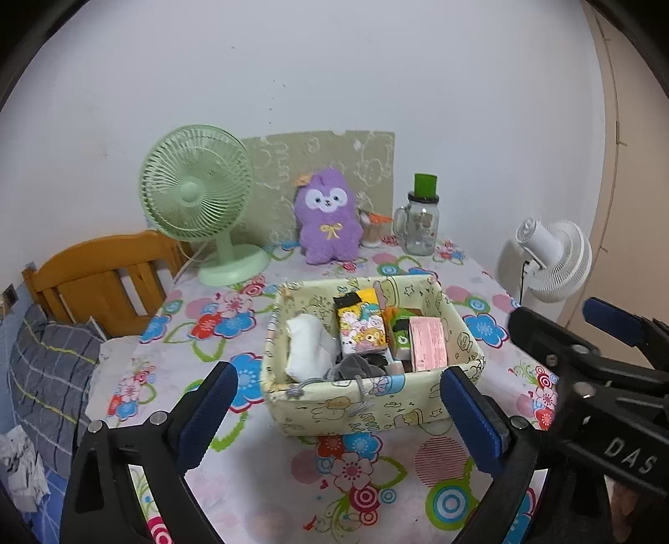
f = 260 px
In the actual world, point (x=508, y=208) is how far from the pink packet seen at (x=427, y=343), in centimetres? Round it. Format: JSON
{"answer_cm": 72}
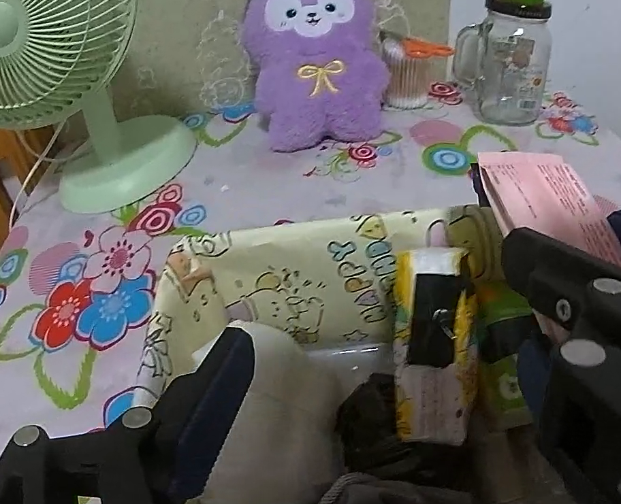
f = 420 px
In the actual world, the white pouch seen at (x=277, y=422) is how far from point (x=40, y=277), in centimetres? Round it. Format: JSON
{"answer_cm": 29}
